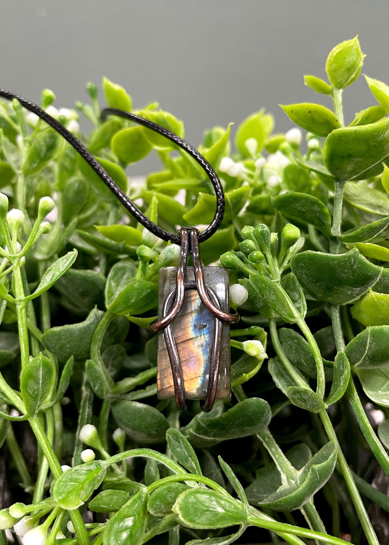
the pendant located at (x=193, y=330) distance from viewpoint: 6 inches.
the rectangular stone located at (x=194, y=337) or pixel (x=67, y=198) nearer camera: The rectangular stone located at (x=194, y=337).
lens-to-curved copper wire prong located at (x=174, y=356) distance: 6 inches.
